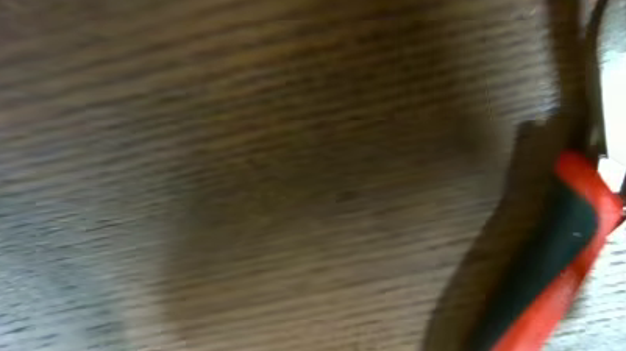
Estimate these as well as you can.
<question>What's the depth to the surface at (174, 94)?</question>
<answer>88 mm</answer>
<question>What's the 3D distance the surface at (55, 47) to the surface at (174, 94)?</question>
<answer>19 mm</answer>
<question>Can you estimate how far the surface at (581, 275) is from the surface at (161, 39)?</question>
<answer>81 mm</answer>
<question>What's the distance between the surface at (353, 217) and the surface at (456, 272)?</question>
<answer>24 mm</answer>
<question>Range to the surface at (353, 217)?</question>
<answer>95 mm</answer>
